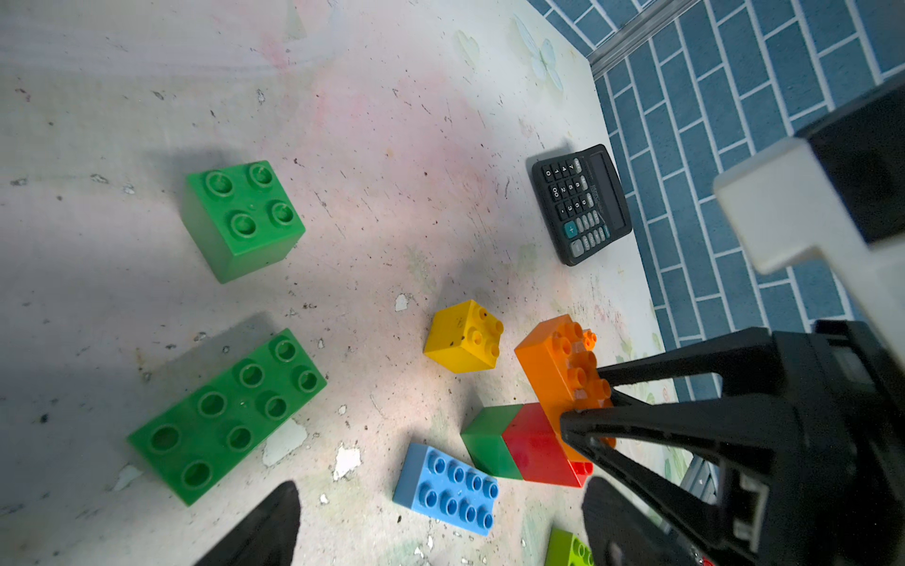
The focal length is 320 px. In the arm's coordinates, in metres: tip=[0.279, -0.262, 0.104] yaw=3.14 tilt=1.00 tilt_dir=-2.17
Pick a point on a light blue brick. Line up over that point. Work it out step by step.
Light blue brick: at (441, 488)
Going straight down, the gripper lands at: (322, 454)
Offset right in the picture ≈ 0.063 m
Offset up in the picture ≈ -0.020 m
Picture right, in the arm's axes = (cos(yaw), sin(yaw)) = (cos(3.14), sin(3.14)) = (-1.000, 0.002)
Picture up, in the arm's axes = (-sin(yaw), cos(yaw)) = (-0.002, -1.000)
Move = offset right * picture right + offset up * picture up = 0.063 * (-1.000, 0.002) + (-0.020) * (-0.002, -1.000) = (-0.063, 0.020) m
Target = tip + move = (0.279, -0.262) + (-0.063, 0.020) = (0.216, -0.242) m
Length of the move = sqrt((-0.063)^2 + 0.020^2) = 0.066 m
Already lined up (within 0.02 m)? 0.066 >= 0.02, so no
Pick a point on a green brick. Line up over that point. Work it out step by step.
Green brick: at (199, 439)
Going straight down, the gripper lands at: (322, 454)
Offset right in the picture ≈ -0.055 m
Offset up in the picture ≈ 0.011 m
Picture right, in the arm's axes = (cos(yaw), sin(yaw)) = (cos(3.14), sin(3.14)) = (-1.000, 0.002)
Picture up, in the arm's axes = (-sin(yaw), cos(yaw)) = (-0.002, -1.000)
Move = offset right * picture right + offset up * picture up = -0.055 * (-1.000, 0.002) + 0.011 * (-0.002, -1.000) = (0.055, -0.011) m
Target = tip + move = (0.279, -0.262) + (0.055, -0.011) = (0.334, -0.273) m
Length of the move = sqrt(0.055^2 + (-0.011)^2) = 0.056 m
Already lined up (within 0.02 m)? 0.056 >= 0.02, so no
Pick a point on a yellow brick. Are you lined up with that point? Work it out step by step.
Yellow brick: at (463, 338)
Going straight down, the gripper lands at: (322, 454)
Offset right in the picture ≈ 0.064 m
Offset up in the picture ≈ 0.057 m
Picture right, in the arm's axes = (cos(yaw), sin(yaw)) = (cos(3.14), sin(3.14)) = (-1.000, 0.002)
Picture up, in the arm's axes = (-sin(yaw), cos(yaw)) = (-0.002, -1.000)
Move = offset right * picture right + offset up * picture up = 0.064 * (-1.000, 0.002) + 0.057 * (-0.002, -1.000) = (-0.064, -0.057) m
Target = tip + move = (0.279, -0.262) + (-0.064, -0.057) = (0.215, -0.319) m
Length of the move = sqrt((-0.064)^2 + (-0.057)^2) = 0.086 m
Lined up (within 0.02 m)? 0.086 >= 0.02, so no
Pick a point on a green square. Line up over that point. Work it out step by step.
Green square: at (482, 437)
Going straight down, the gripper lands at: (322, 454)
Offset right in the picture ≈ 0.095 m
Offset up in the picture ≈ 0.003 m
Picture right, in the arm's axes = (cos(yaw), sin(yaw)) = (cos(3.14), sin(3.14)) = (-1.000, 0.002)
Picture up, in the arm's axes = (-sin(yaw), cos(yaw)) = (-0.002, -1.000)
Move = offset right * picture right + offset up * picture up = 0.095 * (-1.000, 0.002) + 0.003 * (-0.002, -1.000) = (-0.095, -0.003) m
Target = tip + move = (0.279, -0.262) + (-0.095, -0.003) = (0.184, -0.265) m
Length of the move = sqrt((-0.095)^2 + (-0.003)^2) = 0.095 m
Already lined up (within 0.02 m)? 0.095 >= 0.02, so no
